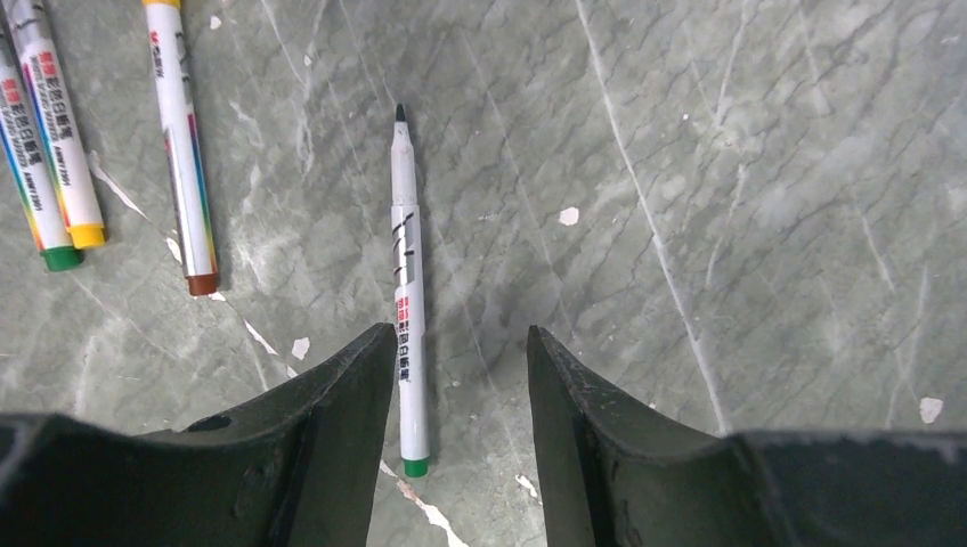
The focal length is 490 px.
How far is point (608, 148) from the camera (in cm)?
18.0
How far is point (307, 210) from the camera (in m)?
0.18
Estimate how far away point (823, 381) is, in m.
0.19
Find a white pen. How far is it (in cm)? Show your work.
Pixel: (407, 250)
Edge pixels: (401, 106), (416, 476)
Size in pixels = sqrt((416 - 401)**2 + (476 - 106)**2) = 370 px
True size ~ 13.5 cm
Distance from the camera = focal length * true size / size in pixels = 490 * 13.5 / 370 = 17.9 cm
